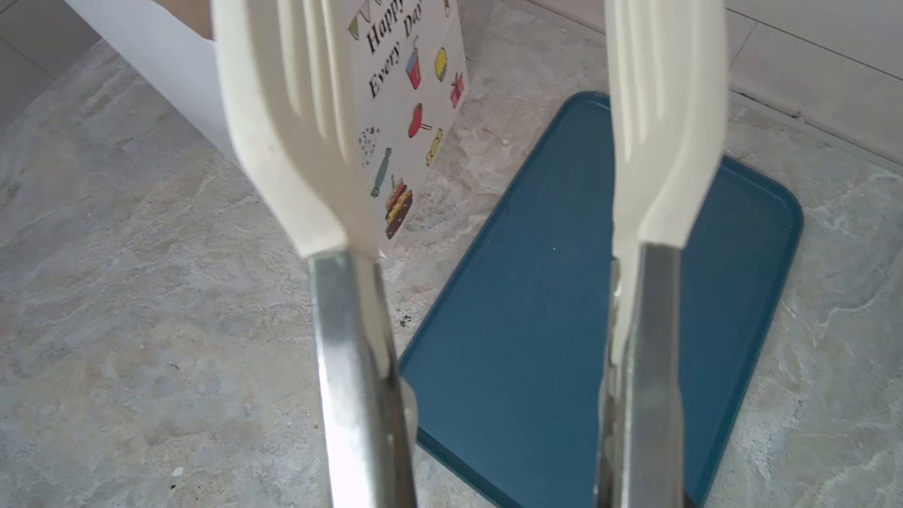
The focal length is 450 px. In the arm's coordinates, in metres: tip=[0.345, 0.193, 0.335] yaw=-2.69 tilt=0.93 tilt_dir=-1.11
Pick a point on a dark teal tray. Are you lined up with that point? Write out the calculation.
Dark teal tray: at (505, 355)
Going straight down, the gripper lands at: (502, 458)
Offset right in the image ≈ 0.003 m
Offset up in the image ≈ 0.077 m
Image right, in the arm's axes = (cos(yaw), sin(yaw)) = (cos(-2.69), sin(-2.69)) = (-0.900, -0.436)
Image up, in the arm's axes = (-sin(yaw), cos(yaw)) = (0.436, -0.900)
Move = offset right × image right + offset up × image up = 0.003 × (-0.900, -0.436) + 0.077 × (0.436, -0.900) = (0.031, -0.071) m
Goal = tip + move = (0.345, 0.193) + (0.031, -0.071) = (0.376, 0.122) m
Length of the move = √(0.031² + (-0.071)²) = 0.077 m
Lined up (within 0.02 m)? 0.077 ≥ 0.02, so no
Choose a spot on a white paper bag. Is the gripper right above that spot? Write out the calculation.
White paper bag: at (399, 6)
Going straight down, the gripper lands at: (502, 458)
Offset right in the image ≈ -0.072 m
Offset up in the image ≈ 0.269 m
Image right, in the arm's axes = (cos(yaw), sin(yaw)) = (cos(-2.69), sin(-2.69)) = (-0.900, -0.436)
Image up, in the arm's axes = (-sin(yaw), cos(yaw)) = (0.436, -0.900)
Move = offset right × image right + offset up × image up = -0.072 × (-0.900, -0.436) + 0.269 × (0.436, -0.900) = (0.182, -0.211) m
Goal = tip + move = (0.345, 0.193) + (0.182, -0.211) = (0.527, -0.018) m
Length of the move = √(0.182² + (-0.211)²) = 0.279 m
Lined up (within 0.02 m)? 0.279 ≥ 0.02, so no
